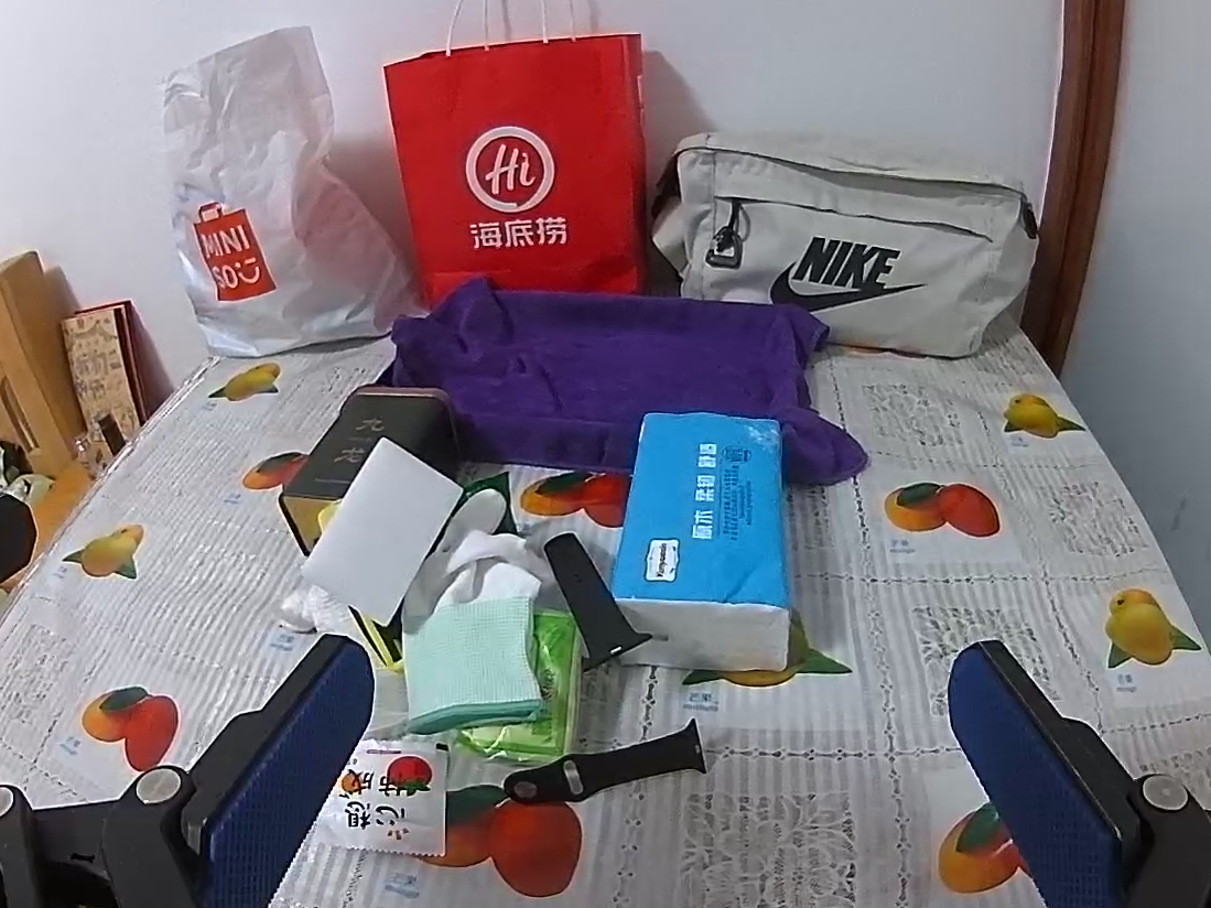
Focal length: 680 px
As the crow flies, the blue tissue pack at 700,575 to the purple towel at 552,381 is 11.4in.
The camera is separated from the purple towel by 22.3in.
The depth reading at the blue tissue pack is 12.8in.
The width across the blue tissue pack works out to 3.3in.
